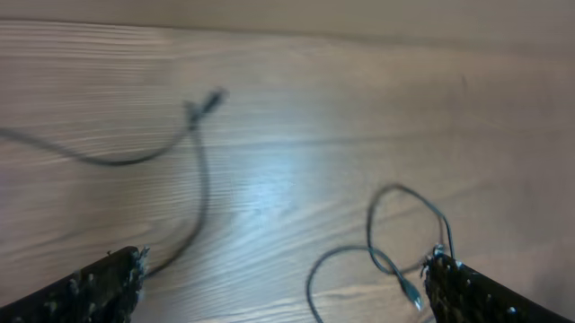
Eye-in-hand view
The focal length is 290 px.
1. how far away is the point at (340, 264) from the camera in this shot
409 millimeters.
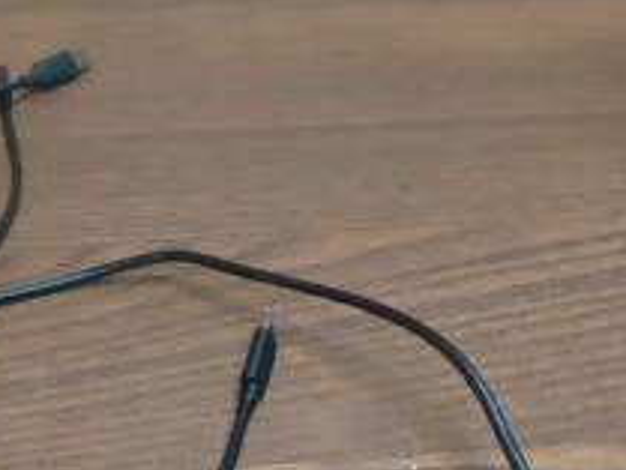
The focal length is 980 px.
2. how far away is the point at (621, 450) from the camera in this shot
336 millimeters.
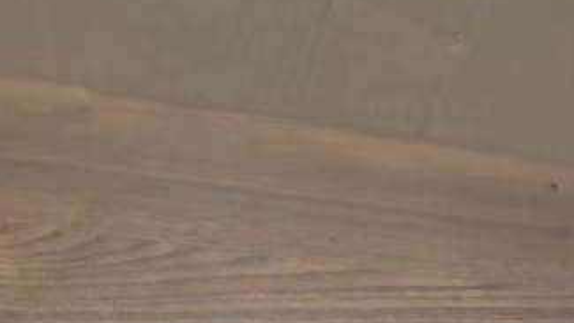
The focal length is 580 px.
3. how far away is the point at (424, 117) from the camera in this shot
674 millimeters.
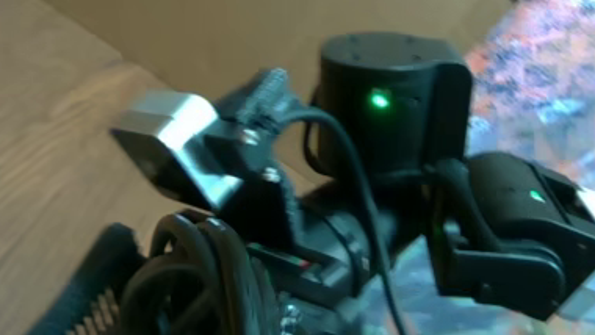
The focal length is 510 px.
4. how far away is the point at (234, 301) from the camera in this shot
88 millimeters.
